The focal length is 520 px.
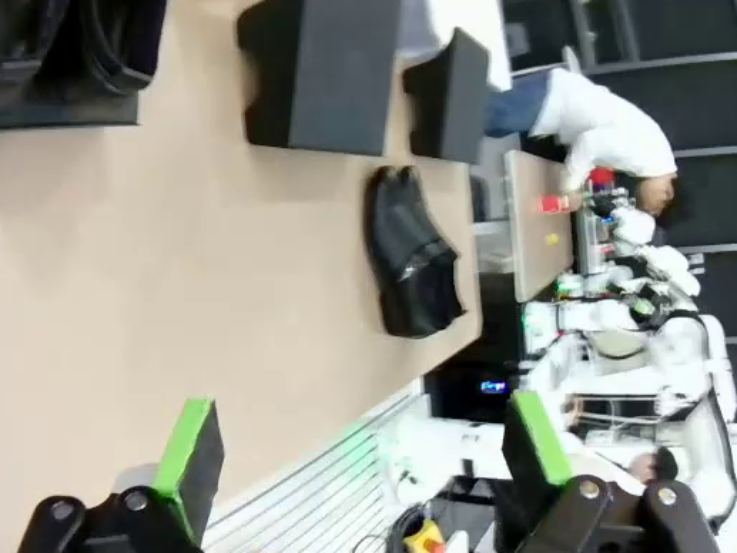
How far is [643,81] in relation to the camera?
402.0 centimetres

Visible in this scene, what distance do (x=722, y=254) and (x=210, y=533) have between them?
4.700 m

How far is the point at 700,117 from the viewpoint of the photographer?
377.2cm

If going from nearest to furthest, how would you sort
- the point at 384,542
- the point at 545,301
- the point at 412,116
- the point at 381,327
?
the point at 381,327 → the point at 412,116 → the point at 384,542 → the point at 545,301

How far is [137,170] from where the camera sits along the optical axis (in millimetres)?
444

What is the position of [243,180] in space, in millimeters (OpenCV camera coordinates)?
(-141, -108, 563)

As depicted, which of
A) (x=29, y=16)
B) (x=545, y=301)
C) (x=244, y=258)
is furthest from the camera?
(x=545, y=301)

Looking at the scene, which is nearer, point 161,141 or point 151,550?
point 151,550

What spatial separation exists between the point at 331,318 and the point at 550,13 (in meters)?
4.859

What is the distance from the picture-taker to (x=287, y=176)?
2.065 feet

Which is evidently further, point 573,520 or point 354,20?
point 354,20

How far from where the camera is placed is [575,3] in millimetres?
4206

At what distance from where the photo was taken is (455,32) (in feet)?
2.820

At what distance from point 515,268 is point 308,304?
1437mm

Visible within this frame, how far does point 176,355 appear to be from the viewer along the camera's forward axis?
0.477m

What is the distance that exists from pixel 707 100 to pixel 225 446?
4794mm

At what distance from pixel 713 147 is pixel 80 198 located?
482.5 centimetres

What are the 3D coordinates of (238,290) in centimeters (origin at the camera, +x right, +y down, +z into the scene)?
(-14.2, 1.5, 55.5)

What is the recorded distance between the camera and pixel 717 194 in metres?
3.811

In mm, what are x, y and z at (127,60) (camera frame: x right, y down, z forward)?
(-149, -133, 278)

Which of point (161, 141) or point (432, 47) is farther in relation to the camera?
point (432, 47)

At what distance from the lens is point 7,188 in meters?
0.332

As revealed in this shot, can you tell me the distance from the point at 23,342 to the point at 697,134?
490.3cm
